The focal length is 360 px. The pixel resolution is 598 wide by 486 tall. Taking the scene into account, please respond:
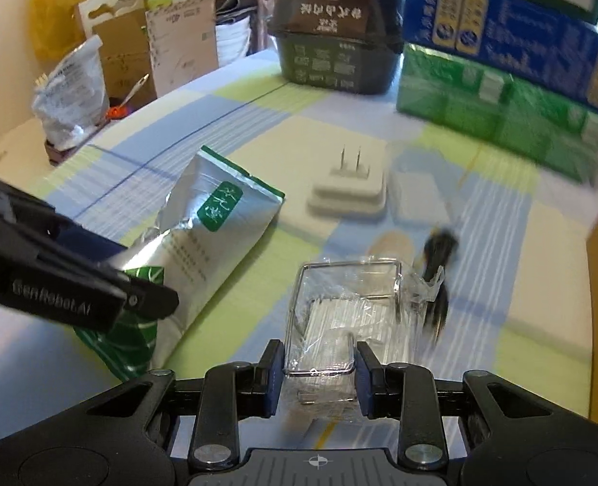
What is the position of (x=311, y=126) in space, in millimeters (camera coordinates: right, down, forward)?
(13, -130, 388)

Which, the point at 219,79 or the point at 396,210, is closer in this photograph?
the point at 396,210

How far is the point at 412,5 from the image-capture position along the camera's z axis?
0.324m

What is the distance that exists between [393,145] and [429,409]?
332mm

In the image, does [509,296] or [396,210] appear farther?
[396,210]

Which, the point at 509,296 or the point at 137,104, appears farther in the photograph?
the point at 137,104

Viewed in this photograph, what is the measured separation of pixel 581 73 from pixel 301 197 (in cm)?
32.3

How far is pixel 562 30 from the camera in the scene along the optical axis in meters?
0.243

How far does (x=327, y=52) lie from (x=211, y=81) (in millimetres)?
185

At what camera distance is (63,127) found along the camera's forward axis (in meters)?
0.858

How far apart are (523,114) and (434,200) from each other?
16.8cm

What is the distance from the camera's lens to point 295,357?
0.132m

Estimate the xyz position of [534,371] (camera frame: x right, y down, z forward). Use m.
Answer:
(0.148, 0.080, 0.181)

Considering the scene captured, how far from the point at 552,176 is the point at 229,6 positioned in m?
1.342

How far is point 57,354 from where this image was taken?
189mm

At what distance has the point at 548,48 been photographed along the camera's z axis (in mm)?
266

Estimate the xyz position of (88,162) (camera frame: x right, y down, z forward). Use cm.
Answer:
(-24.0, -9.4, 35.4)

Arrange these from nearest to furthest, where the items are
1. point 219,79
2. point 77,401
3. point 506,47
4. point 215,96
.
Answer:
point 77,401
point 506,47
point 215,96
point 219,79

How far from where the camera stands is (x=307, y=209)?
0.946 ft

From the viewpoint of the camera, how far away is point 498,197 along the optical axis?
0.303m

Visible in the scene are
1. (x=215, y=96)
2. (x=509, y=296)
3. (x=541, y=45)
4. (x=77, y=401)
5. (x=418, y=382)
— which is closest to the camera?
(x=418, y=382)

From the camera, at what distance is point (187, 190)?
210mm
